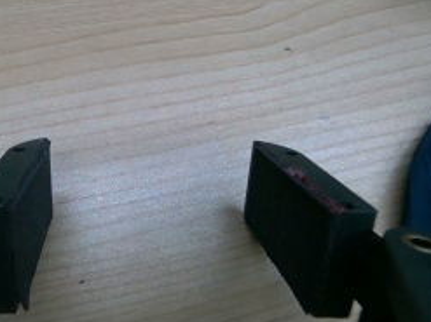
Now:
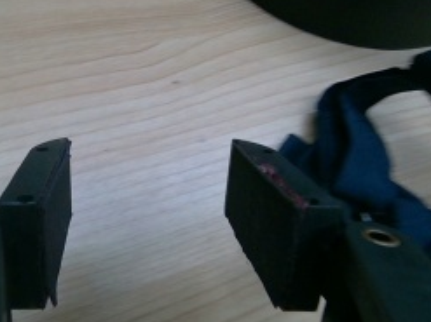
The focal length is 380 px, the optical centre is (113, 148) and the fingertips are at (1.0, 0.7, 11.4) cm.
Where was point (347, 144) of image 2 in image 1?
out of view
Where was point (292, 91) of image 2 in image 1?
out of view
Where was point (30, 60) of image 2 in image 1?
[117, 18]
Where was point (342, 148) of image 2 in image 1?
out of view
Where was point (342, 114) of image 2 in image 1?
out of view
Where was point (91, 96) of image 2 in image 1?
[189, 61]
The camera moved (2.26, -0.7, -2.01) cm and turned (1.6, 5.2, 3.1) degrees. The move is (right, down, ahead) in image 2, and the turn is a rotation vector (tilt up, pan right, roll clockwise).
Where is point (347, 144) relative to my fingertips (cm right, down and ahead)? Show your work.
Same point in image 1: out of view, so can't triangulate
Estimated depth ≈ 13.5 cm
Right of the camera = (x - centre x) * depth / focal length = (347 - 113) * 13.5 / 380 = 8.3 cm
Down from the camera = (y - centre y) * depth / focal length = (144 - 148) * 13.5 / 380 = -0.1 cm
Offset = (right, down, depth) - fingertips = (8.3, -0.1, 13.5) - (1.0, 0.7, 11.4) = (7.3, -0.8, 2.1) cm
Would the fingertips close on that exact spot? no
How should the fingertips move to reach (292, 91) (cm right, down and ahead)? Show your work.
Same point in image 1: out of view, so can't triangulate
Estimated depth ≈ 16.7 cm
Right of the camera = (x - centre x) * depth / focal length = (292 - 113) * 16.7 / 380 = 7.9 cm
Down from the camera = (y - centre y) * depth / focal length = (91 - 148) * 16.7 / 380 = -2.5 cm
Offset = (right, down, depth) - fingertips = (7.9, -2.5, 16.7) - (1.0, 0.7, 11.4) = (6.9, -3.2, 5.3) cm
Would the fingertips close on that exact spot? no
